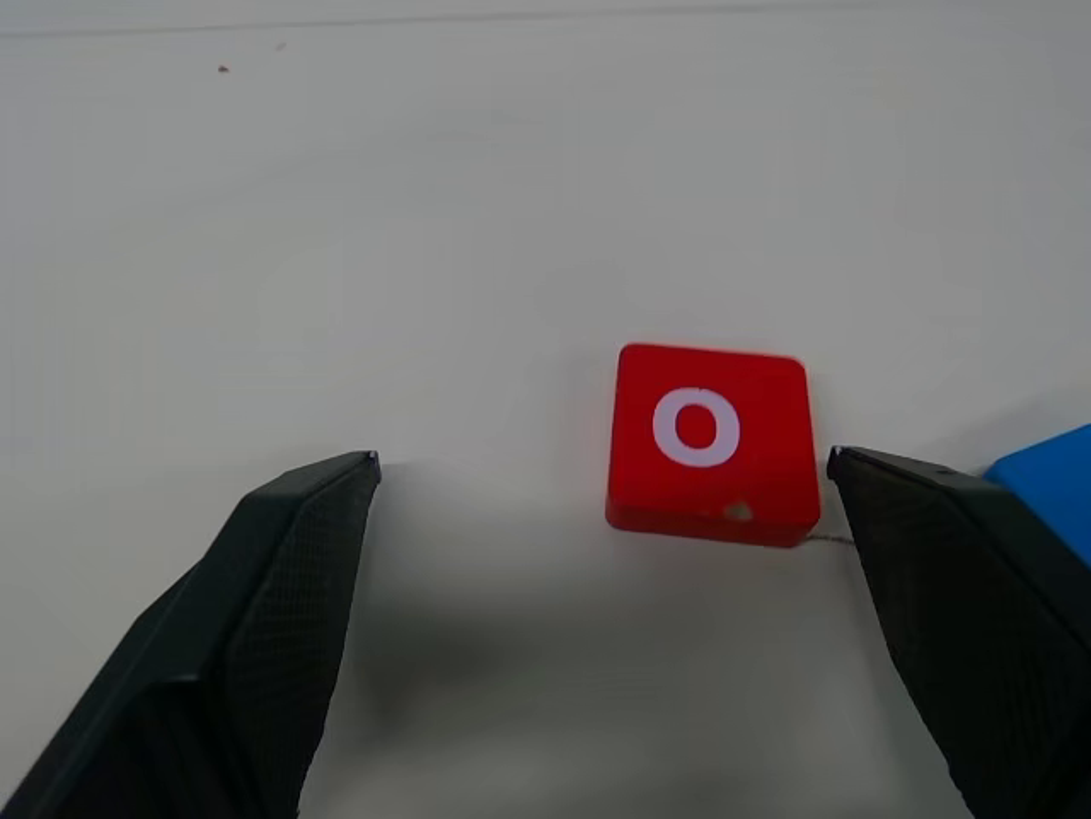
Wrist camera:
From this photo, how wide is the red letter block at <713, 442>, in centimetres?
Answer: I'd put it at 3.1 cm.
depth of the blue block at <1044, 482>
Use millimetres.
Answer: The depth is 99 mm.
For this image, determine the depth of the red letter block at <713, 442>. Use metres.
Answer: Approximately 0.104 m.
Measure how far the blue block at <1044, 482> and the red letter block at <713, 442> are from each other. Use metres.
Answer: ~0.049 m
